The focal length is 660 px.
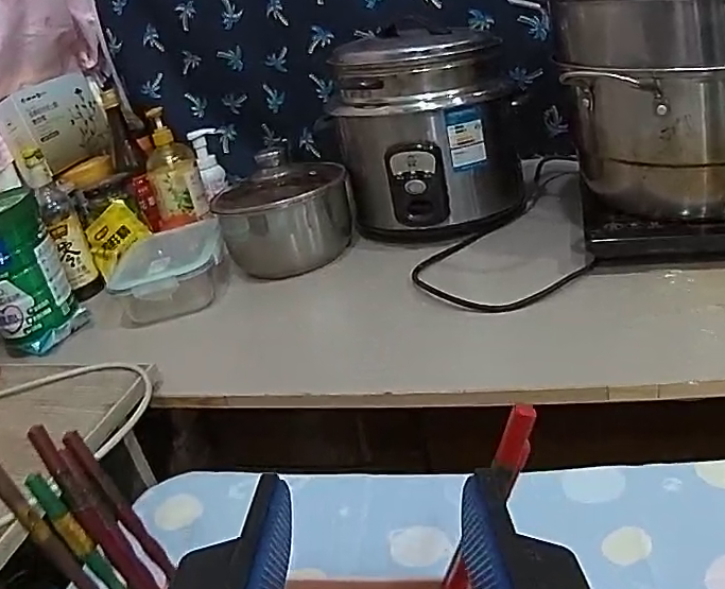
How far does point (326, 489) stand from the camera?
1.759ft

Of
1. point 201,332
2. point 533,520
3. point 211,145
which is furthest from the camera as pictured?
point 211,145

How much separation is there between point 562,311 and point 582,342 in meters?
0.062

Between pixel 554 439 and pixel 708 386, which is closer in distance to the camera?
pixel 708 386

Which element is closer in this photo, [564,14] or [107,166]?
[564,14]

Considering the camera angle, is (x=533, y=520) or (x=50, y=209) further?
(x=50, y=209)

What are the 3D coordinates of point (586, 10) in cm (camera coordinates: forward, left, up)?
(62.2, -23.4, 30.3)

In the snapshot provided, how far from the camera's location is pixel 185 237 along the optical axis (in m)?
0.911

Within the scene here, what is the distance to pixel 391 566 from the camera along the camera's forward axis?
441mm

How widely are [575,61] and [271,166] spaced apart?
1.361 feet

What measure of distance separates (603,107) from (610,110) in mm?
11

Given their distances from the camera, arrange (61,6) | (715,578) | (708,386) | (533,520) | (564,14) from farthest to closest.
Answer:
(61,6) > (564,14) > (708,386) > (533,520) > (715,578)

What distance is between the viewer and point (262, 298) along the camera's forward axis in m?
0.830

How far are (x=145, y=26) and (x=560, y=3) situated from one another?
809mm

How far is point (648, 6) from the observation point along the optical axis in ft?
1.863

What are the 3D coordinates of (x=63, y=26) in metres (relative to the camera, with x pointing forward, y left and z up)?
(1.055, 0.551, 0.501)

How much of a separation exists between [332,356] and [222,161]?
722 mm

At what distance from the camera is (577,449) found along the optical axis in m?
0.611

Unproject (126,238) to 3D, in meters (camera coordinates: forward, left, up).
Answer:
(0.991, 0.371, 0.091)

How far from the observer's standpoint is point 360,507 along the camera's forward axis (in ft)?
1.658

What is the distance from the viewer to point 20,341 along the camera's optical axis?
810 millimetres

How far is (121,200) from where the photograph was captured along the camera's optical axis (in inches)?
38.65

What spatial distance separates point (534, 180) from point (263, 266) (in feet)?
1.518
